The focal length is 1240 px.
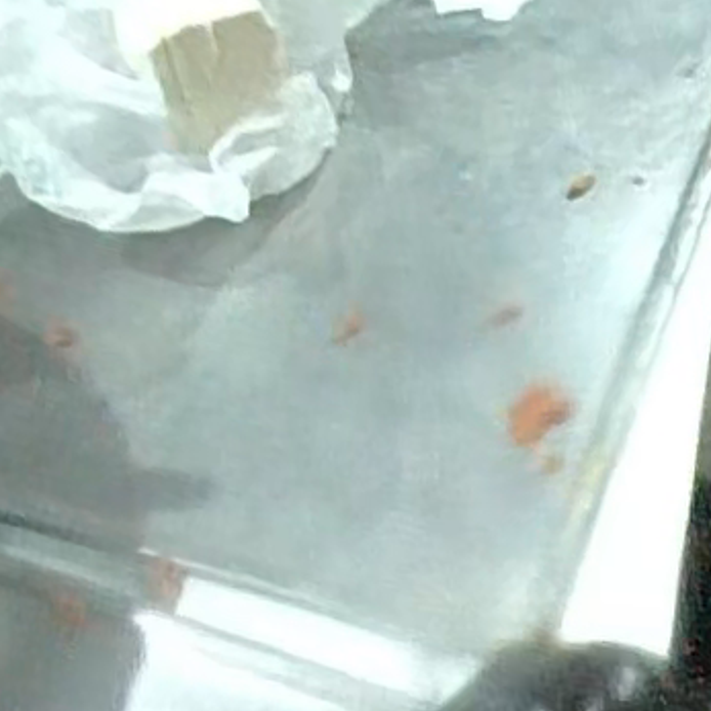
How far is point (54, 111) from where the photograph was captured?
0.52 m

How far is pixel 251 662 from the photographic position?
0.40 m

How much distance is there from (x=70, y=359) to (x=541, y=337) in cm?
18.9

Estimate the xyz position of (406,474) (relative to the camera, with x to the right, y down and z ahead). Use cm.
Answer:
(1.8, 4.3, 44.5)

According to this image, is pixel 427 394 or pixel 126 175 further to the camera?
pixel 126 175

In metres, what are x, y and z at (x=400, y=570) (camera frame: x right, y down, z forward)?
(0.015, 0.073, 0.415)

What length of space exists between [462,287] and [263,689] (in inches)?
7.43

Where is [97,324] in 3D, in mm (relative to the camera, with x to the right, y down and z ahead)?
(-106, -12, 520)

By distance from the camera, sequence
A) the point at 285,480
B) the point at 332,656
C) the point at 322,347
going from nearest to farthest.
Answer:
the point at 332,656, the point at 285,480, the point at 322,347

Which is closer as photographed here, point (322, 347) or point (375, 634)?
point (375, 634)

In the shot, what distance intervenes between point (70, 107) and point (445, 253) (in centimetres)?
16.3

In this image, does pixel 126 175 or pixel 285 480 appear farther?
pixel 126 175

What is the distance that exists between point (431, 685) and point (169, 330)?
0.20 metres

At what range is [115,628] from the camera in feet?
1.38

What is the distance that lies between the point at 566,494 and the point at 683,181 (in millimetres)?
175

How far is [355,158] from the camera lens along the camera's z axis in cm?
57.5

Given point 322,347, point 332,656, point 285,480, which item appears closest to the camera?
point 332,656

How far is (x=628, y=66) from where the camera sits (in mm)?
592

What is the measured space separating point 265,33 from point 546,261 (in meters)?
0.15

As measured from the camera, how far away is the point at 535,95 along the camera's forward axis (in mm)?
587

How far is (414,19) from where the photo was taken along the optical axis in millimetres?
646

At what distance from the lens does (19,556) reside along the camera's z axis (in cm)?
44.4

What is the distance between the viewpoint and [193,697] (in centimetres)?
39.9
